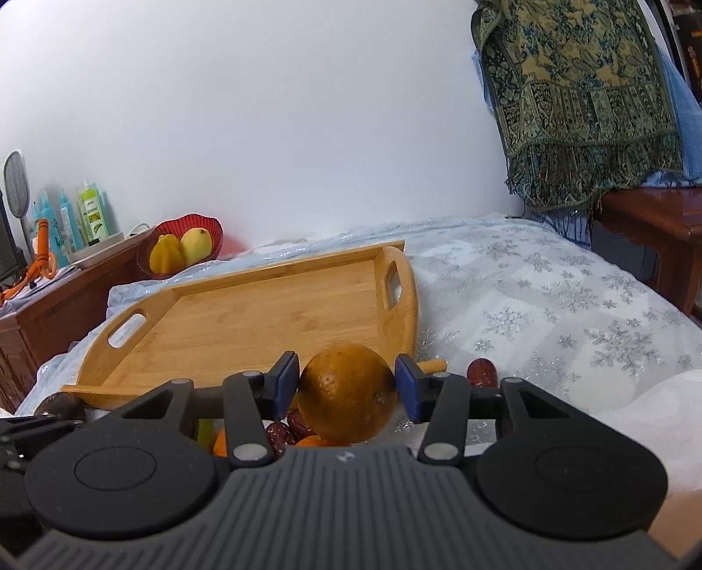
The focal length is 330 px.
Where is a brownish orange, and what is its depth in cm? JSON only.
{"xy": [347, 393], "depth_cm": 11.5}
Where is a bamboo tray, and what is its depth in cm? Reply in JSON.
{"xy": [246, 325], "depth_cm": 33.5}
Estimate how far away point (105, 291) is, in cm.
56.4
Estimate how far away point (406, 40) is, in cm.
60.8
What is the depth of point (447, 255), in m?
0.42
